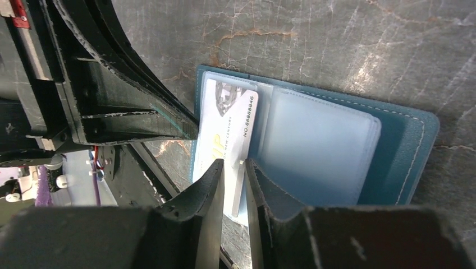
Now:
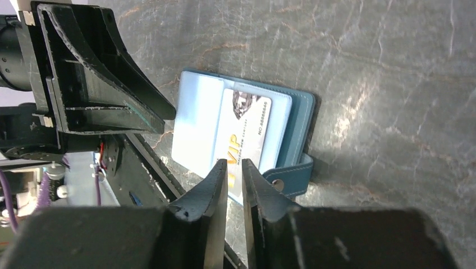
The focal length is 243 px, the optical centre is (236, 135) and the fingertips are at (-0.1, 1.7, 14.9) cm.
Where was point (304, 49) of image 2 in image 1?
[409, 47]
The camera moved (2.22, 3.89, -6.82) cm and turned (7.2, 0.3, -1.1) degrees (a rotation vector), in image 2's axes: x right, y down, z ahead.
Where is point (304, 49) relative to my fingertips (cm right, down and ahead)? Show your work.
Same point in image 1: (409, 47)
Lens distortion: small
Without the rotation = (409, 47) rotated by (-7.2, -0.3, 1.1) degrees = (402, 84)
Shift in x = 402 - 304 = 98 px
Pixels from centre = 402 - 236 = 166 px
Depth = (focal length * move right - pixels from centre * move ahead) / shift = (243 * 2.22 - 166 * (-6.82)) / 98 = (539.46 - (-1132.12)) / 98 = 1671.58 / 98 = 17.1 cm
Right of the camera = (x - centre x) * depth / focal length = (304 - 236) * 17.1 / 243 = 4.8 cm
Down from the camera = (y - centre y) * depth / focal length = (49 - 135) * 17.1 / 243 = -6.1 cm
Offset = (right, down, depth) - fingertips = (4.8, -6.1, 17.1) - (-0.1, 1.7, 14.9) = (4.9, -7.8, 2.2) cm
Between the fingers? no
